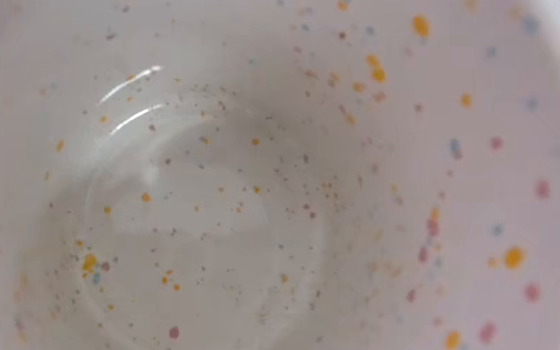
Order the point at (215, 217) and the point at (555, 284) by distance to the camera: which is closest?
The point at (555, 284)
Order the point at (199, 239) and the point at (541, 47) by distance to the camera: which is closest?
The point at (541, 47)
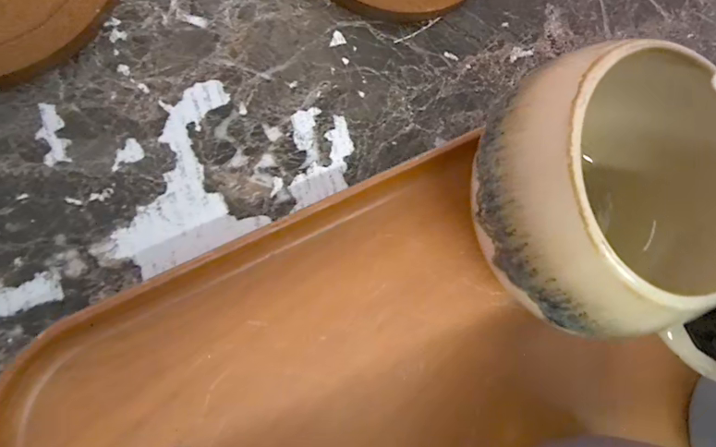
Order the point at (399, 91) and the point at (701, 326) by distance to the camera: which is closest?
The point at (701, 326)
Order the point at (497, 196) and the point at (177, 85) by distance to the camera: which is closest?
The point at (497, 196)
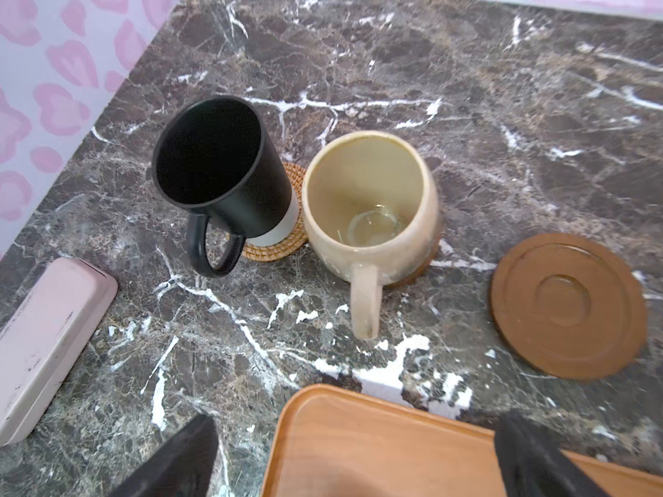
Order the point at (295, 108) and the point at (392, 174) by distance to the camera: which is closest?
The point at (392, 174)
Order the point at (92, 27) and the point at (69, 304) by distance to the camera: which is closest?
The point at (69, 304)
